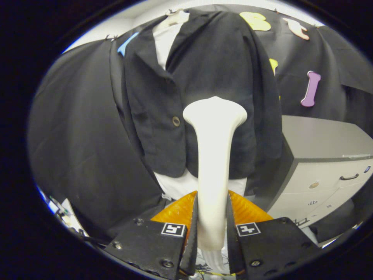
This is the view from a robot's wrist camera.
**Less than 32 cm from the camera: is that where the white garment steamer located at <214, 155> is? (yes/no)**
yes

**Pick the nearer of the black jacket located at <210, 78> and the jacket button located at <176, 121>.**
black jacket

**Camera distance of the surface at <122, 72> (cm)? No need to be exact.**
35

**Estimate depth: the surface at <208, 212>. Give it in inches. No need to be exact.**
4

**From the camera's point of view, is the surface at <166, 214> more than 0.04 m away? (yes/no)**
yes

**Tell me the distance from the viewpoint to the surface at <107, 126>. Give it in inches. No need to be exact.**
33

